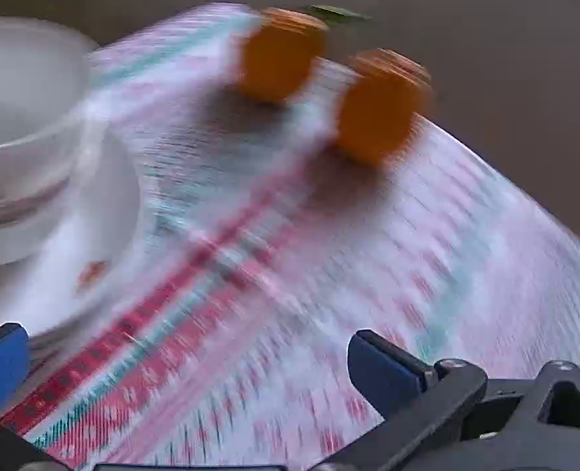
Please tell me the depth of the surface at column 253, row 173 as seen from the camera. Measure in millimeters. Approximately 357 mm.
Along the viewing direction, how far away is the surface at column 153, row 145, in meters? I'd say 0.342 m.
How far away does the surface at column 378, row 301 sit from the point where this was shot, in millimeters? It's roughly 324 mm from the lens.
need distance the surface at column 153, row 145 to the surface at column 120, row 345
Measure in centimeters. Just about 15.8 cm.
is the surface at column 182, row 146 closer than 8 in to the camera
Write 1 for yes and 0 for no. 0
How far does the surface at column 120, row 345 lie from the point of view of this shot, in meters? Depth: 0.243 m.
